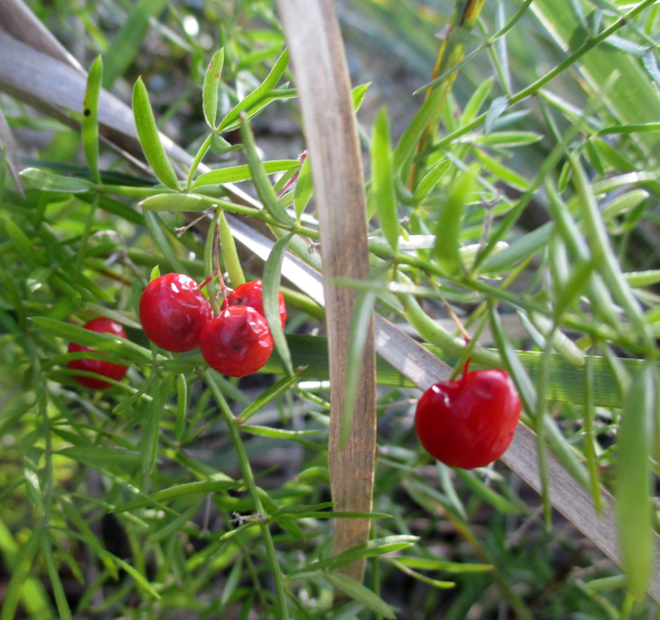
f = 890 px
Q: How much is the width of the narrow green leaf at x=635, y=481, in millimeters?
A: 2 mm
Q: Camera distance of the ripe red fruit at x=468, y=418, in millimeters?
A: 72 mm
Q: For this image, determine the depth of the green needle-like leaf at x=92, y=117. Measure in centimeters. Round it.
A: 9 cm
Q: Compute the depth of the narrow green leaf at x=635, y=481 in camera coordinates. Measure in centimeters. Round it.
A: 6 cm
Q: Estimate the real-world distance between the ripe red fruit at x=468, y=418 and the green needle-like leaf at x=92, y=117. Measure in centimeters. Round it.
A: 5 cm
